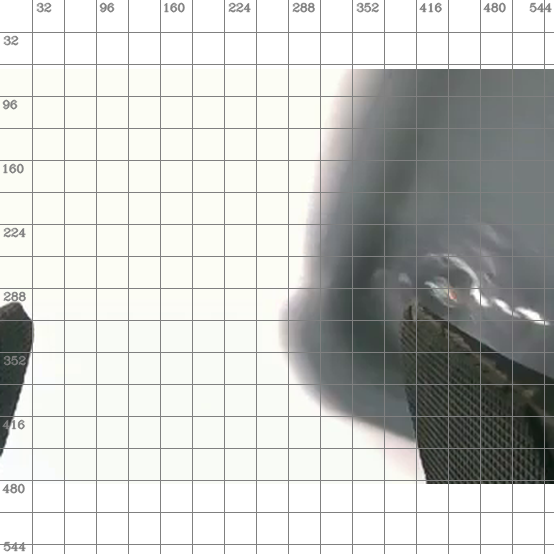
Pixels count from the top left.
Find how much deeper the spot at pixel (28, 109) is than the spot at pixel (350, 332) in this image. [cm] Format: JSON {"estimate_cm": 7.8}
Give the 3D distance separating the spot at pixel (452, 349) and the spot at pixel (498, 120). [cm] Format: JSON {"estimate_cm": 35.7}
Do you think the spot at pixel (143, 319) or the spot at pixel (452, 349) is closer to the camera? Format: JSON {"estimate": "spot at pixel (452, 349)"}
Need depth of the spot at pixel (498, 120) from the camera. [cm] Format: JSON {"estimate_cm": 43.1}
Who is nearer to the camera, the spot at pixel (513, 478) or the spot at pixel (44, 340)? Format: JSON {"estimate": "spot at pixel (513, 478)"}
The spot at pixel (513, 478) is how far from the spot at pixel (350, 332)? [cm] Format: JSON {"estimate_cm": 28.9}
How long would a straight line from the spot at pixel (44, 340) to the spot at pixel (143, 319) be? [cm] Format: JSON {"estimate_cm": 7.6}
